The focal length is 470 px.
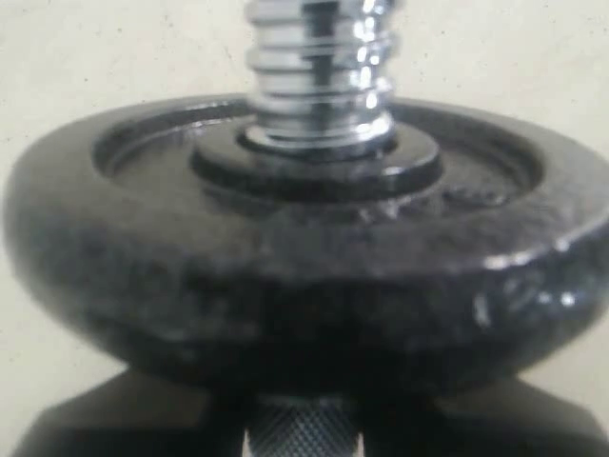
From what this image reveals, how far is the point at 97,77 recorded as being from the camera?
0.683 feet

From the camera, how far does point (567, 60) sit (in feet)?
0.726

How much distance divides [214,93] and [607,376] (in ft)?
0.750

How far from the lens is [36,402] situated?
0.646ft

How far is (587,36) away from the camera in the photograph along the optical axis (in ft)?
0.730

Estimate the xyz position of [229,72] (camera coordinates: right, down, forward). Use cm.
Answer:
(-3.3, -6.0, 21.1)

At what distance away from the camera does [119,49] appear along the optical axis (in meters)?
0.209

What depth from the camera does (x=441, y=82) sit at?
21.7 centimetres

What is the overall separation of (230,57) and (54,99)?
0.258ft

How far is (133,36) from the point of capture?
210mm

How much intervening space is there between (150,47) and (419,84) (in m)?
0.122

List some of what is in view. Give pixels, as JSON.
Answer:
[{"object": "dumbbell bar", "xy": [319, 77]}, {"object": "black disc", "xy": [304, 276]}]

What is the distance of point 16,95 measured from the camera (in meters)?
0.206

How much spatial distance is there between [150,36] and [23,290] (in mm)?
122

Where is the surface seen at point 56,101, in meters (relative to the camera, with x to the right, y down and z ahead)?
(-0.107, -0.046, 0.207)
